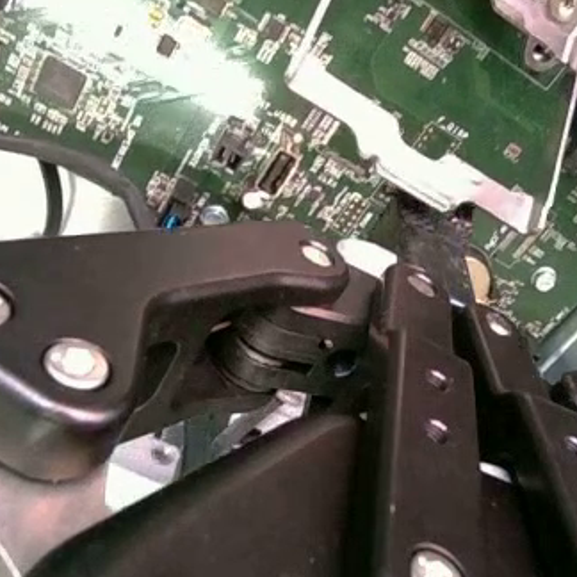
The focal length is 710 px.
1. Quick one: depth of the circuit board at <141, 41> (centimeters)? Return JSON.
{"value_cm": 17.7}
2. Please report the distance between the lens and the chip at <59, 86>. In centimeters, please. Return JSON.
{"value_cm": 18.2}
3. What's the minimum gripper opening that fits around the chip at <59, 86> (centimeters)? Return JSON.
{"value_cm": 1.0}
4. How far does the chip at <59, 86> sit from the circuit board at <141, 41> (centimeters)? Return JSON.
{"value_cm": 2.5}
